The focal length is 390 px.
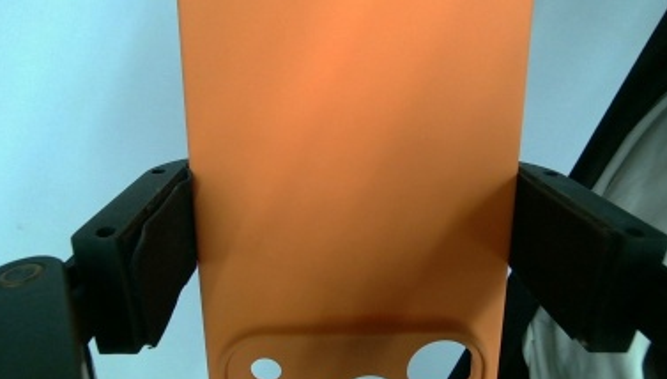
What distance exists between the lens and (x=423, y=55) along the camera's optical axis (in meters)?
0.07

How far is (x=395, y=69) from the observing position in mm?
76

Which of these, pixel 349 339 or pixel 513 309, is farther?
pixel 513 309

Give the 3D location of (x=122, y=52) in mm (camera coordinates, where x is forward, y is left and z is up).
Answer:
(194, 109, 71)

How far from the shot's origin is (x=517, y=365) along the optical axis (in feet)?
1.01

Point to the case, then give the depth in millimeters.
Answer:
[349,130], 78 millimeters

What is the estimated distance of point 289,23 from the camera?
0.239ft

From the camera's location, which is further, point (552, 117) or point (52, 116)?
point (552, 117)

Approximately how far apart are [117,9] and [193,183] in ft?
0.53

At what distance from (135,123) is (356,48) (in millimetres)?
169

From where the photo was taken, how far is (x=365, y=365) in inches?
3.58

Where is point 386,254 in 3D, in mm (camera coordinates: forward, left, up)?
(85, -12, -14)

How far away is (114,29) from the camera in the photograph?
192mm

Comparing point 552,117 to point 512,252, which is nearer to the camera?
point 512,252

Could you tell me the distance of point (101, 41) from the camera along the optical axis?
0.19 metres

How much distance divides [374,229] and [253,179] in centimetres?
2.8

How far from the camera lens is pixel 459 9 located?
7.4 cm

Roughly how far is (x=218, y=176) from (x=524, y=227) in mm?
65
